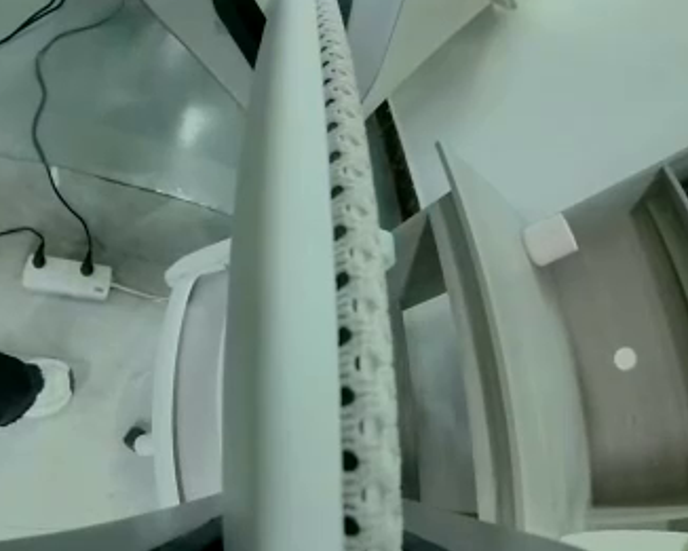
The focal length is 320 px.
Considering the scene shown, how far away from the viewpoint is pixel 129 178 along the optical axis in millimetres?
587

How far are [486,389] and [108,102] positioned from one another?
983 mm

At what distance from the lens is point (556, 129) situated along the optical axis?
0.836 m

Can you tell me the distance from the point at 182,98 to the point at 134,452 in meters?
0.935

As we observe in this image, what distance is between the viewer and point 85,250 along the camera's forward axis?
27.35 inches

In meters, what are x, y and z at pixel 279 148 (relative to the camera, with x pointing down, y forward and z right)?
(-0.034, 0.082, -0.016)

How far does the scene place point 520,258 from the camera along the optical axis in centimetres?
58.1

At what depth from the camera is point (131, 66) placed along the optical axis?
0.713m

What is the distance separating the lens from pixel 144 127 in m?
0.661

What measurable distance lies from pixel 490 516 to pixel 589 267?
0.617m

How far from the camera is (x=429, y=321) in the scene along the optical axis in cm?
97.7

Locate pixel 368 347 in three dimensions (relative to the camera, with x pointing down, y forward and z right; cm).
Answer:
(1.5, 6.8, 0.5)

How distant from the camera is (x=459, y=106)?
1.154 m

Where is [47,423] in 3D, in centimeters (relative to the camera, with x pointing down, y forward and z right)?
(30.4, 47.5, -65.4)

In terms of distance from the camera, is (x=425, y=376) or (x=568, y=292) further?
(x=425, y=376)

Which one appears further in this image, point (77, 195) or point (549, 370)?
point (77, 195)

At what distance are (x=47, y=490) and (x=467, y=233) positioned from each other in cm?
95.5

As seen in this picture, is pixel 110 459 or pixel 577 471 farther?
pixel 110 459

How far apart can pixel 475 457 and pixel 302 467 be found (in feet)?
1.438

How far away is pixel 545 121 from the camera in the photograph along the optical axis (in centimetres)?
86.8

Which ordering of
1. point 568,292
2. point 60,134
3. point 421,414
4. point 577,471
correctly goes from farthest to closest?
point 421,414
point 568,292
point 60,134
point 577,471

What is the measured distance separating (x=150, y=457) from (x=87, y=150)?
719 mm

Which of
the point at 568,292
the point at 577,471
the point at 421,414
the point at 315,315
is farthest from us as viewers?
the point at 421,414
